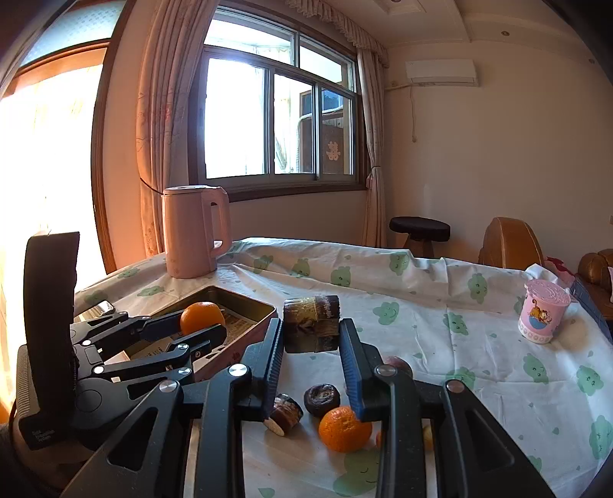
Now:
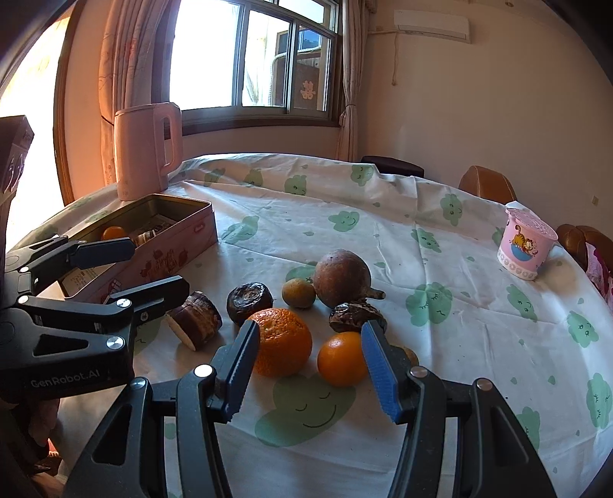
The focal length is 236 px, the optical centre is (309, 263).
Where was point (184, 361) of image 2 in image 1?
[273, 444]
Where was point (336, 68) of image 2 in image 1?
[358, 129]
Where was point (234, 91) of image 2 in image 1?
[265, 157]
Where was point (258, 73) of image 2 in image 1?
[284, 136]
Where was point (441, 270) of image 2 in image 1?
[467, 354]
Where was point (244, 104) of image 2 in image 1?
[276, 171]
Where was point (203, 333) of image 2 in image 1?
[291, 424]
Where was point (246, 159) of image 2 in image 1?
[293, 248]
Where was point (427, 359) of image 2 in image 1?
hidden
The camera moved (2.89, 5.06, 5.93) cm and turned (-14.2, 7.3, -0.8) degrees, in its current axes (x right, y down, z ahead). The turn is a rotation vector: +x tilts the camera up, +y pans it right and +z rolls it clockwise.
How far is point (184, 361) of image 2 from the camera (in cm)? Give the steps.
Match in image 1: (273, 444)
Lens distortion: too large to triangulate
Estimated depth ≈ 13.7 cm
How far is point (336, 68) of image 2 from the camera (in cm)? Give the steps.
Match in image 1: (358, 129)
Lens distortion: too large to triangulate
Estimated depth ≈ 168.8 cm
